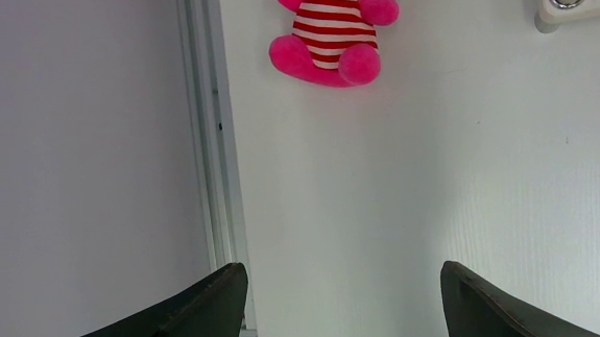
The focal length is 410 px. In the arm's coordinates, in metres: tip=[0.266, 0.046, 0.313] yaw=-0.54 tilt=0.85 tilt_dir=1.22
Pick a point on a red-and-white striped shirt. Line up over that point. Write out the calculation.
Red-and-white striped shirt: pixel (330, 24)
Where the gripper would land: (404, 227)
Error right in the picture ≈ -0.061 m
Error up in the picture ≈ 0.189 m
Picture right, in the arm's axes = (cos(yaw), sin(yaw)) = (cos(-0.54), sin(-0.54)) = (0.858, -0.514)
Picture up, in the arm's axes = (-sin(yaw), cos(yaw)) = (0.514, 0.858)
Move = error right * picture right + error up * picture up = -0.061 * (0.858, -0.514) + 0.189 * (0.514, 0.858) = (0.045, 0.194) m
Goal = tip + move = (0.266, 0.046) + (0.045, 0.194) = (0.311, 0.240) m
Distance to move = sqrt(0.045^2 + 0.194^2) = 0.199 m
Lined up to begin with (within 0.02 m)? 0.199 >= 0.02, so no
